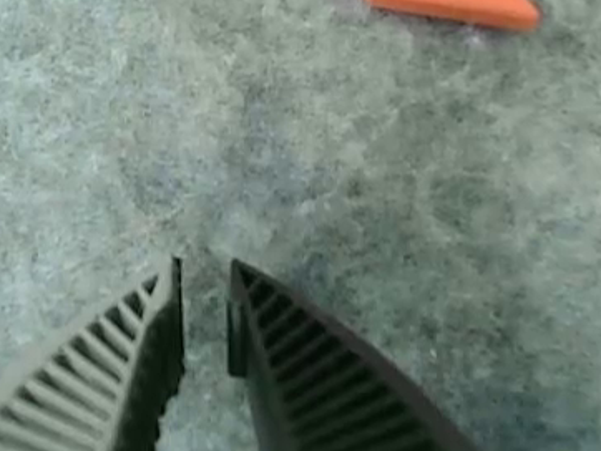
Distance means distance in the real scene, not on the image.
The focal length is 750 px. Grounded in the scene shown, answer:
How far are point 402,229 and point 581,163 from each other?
0.123 ft

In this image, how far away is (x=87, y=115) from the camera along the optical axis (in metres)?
0.15

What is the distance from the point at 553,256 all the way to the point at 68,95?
102 millimetres

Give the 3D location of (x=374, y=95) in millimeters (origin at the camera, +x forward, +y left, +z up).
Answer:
(152, -15, 27)

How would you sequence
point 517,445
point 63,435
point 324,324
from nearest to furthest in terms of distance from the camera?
point 63,435, point 324,324, point 517,445

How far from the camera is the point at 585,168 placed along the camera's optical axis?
0.15m

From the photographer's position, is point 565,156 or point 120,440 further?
point 565,156

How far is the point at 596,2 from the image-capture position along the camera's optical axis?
0.16m

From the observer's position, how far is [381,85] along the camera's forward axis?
0.15 metres

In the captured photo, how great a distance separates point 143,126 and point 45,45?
2.9 centimetres

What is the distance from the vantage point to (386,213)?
0.15m

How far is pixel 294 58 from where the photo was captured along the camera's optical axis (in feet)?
0.50

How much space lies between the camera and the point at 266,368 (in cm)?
10.4

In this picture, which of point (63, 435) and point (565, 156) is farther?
point (565, 156)

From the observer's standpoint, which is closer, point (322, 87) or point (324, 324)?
point (324, 324)

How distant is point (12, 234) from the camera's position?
0.486ft

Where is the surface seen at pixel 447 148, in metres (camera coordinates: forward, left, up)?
(0.150, -0.029, 0.015)

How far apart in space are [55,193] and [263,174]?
0.04 meters

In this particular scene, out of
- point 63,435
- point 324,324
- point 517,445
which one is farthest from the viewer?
point 517,445

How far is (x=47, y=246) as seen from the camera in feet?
0.48

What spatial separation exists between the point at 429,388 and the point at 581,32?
0.08 m

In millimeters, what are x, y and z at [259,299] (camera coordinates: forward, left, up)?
(123, 7, -12)

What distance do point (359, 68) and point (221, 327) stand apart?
2.33 inches
